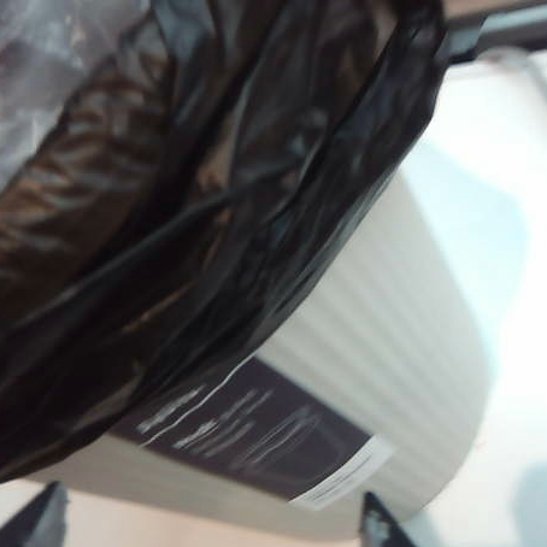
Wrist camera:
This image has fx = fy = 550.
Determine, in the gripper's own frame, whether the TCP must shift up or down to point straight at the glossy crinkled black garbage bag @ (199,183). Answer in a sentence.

Go up.

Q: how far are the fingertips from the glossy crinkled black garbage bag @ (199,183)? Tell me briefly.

Approximately 2.2in.

